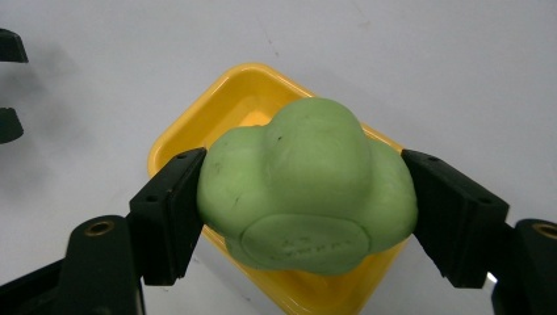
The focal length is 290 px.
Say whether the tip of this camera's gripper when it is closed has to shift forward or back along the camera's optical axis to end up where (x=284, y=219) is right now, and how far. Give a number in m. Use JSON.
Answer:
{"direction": "back", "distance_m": 0.042}

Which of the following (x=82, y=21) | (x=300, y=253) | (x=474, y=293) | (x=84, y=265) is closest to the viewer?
(x=84, y=265)

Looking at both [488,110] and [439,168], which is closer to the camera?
[439,168]

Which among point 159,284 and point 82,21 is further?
point 82,21

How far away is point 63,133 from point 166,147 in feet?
0.370

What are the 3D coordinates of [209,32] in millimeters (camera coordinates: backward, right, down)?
(-233, -56, -103)

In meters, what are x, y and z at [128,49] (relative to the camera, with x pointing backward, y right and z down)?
(-0.236, -0.125, -0.090)

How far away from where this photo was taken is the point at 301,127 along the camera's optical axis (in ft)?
0.227

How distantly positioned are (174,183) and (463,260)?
0.074 meters

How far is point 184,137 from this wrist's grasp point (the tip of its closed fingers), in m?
0.082

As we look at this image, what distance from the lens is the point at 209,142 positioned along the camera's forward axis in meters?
0.177

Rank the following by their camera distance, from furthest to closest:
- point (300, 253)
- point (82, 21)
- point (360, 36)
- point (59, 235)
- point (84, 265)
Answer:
point (82, 21), point (360, 36), point (59, 235), point (300, 253), point (84, 265)

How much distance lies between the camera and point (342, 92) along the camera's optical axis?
0.644 feet

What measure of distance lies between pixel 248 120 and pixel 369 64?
96 millimetres

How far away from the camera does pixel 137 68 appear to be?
0.226m

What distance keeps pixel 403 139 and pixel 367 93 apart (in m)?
0.040

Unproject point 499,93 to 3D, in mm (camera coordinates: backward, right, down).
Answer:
(-183, 143, -41)

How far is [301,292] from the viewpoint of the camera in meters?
0.128

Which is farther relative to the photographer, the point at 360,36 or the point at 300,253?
the point at 360,36

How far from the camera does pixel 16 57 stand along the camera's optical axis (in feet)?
0.649

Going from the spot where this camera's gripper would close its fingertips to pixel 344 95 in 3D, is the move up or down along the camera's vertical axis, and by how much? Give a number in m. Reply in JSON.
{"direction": "up", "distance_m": 0.049}

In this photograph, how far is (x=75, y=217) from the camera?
0.600 feet

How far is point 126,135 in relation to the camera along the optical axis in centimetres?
20.3

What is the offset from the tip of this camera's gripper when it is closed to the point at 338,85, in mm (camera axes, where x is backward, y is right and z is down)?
(-86, 33, -56)

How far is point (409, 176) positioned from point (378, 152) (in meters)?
0.012

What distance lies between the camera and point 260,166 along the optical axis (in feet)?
0.240

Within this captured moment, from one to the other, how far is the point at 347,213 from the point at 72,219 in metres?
0.188
